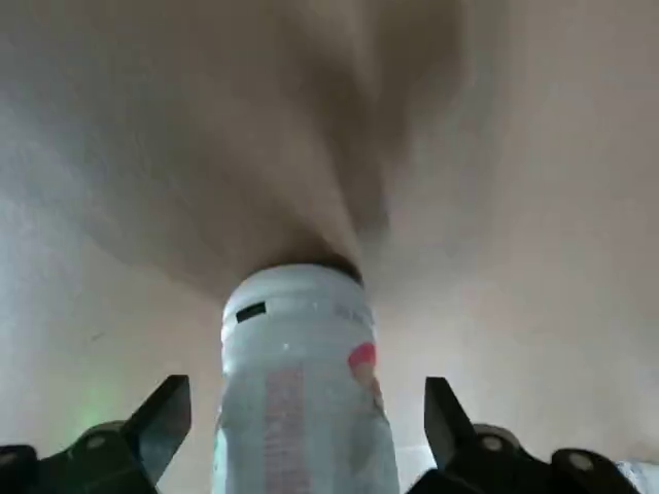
Q: Depth to the bottle located at 303,391, please.
A: 12.6 centimetres
Q: Distance from camera to the point at 202,457 minus distance to the point at 348,417: what is it?
A: 27.7 centimetres
Q: In terms of distance from the camera, does the point at 98,49 exceed the point at 229,169?
A: No
Q: What distance is the point at 98,278 from the camera at?
A: 15.8 centimetres
Q: Please give distance of the point at 202,457 from the bottle located at 303,391.
A: 34.4 centimetres
Q: Compute the depth of the point at 193,90 in camera coordinates.
A: 10.1 centimetres
Q: What's the camera's distance to the point at 185,213?
A: 13.5 centimetres
Q: how far the point at 348,417 from the point at 98,49
A: 12.0 centimetres
